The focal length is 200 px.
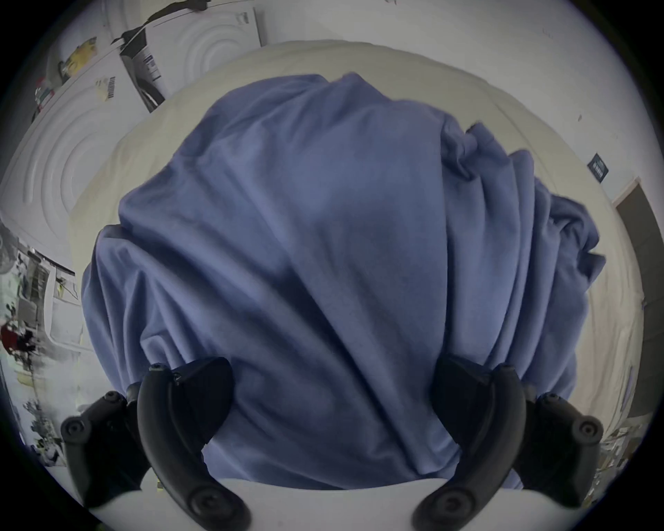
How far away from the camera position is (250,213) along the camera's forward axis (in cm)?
18.4

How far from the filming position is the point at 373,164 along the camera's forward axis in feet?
0.584

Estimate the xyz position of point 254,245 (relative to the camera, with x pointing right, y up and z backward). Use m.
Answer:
(-0.073, 0.020, -0.174)

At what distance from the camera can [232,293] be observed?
16.0 centimetres

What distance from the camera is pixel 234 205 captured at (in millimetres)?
189

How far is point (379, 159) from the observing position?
179 millimetres

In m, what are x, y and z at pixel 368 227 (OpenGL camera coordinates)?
(0.031, 0.033, -0.167)

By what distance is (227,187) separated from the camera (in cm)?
19.5

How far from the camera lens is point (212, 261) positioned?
16.4cm

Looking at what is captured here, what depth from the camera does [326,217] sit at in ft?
0.561

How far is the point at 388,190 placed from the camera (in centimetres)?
17.2
